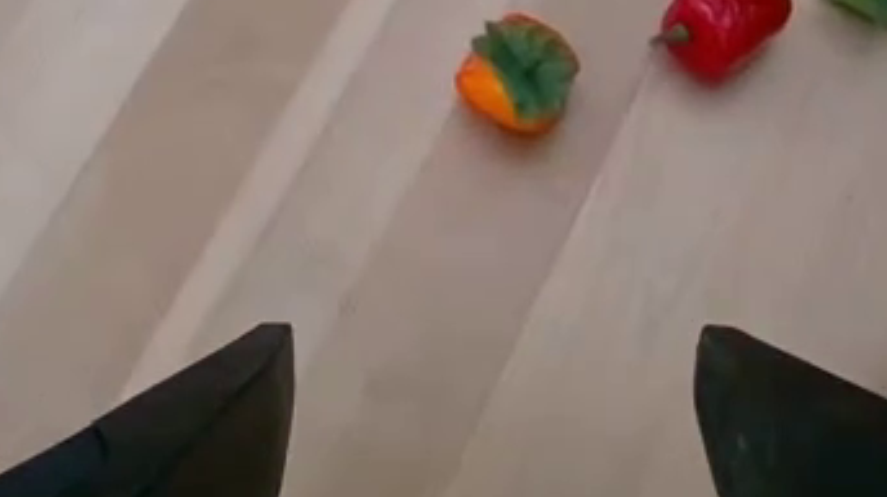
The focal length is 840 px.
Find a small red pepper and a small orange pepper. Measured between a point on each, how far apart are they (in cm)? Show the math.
Small red pepper: at (725, 16), depth ≈ 23.5 cm
Small orange pepper: at (514, 78), depth ≈ 23.1 cm
Gap across the image ≈ 6.3 cm
Depth gap = 23.5 - 23.1 = 0.4 cm
Distance = sqrt(gap across the image^2 + depth gap^2) = sqrt(6.3^2 + 0.4^2) = 6.3 cm
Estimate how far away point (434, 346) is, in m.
0.240
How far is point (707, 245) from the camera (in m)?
0.244
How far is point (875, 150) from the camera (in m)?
0.249
